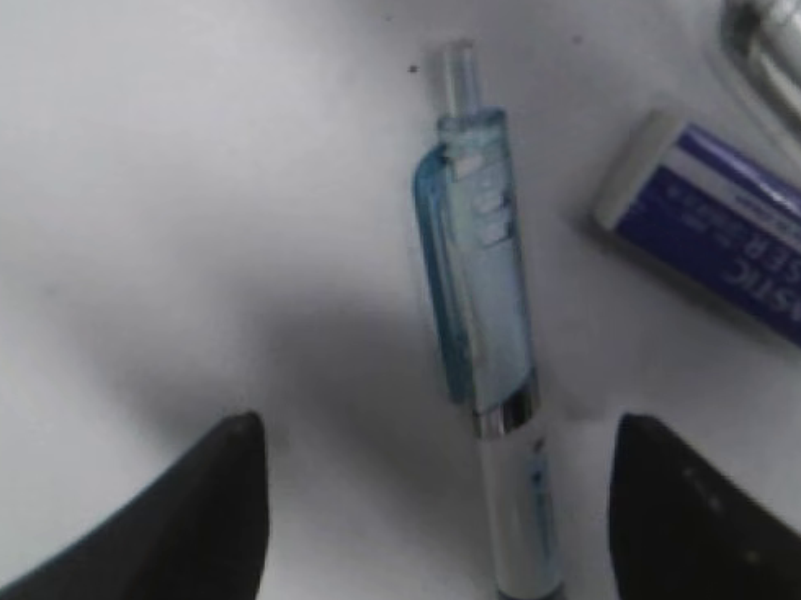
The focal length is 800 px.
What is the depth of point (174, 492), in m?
0.093
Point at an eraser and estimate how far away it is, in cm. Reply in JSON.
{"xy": [754, 239], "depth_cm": 12.4}
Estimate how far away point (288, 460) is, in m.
0.144
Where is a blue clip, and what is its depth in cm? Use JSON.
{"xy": [438, 259], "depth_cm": 12.7}
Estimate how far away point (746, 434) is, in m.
0.145
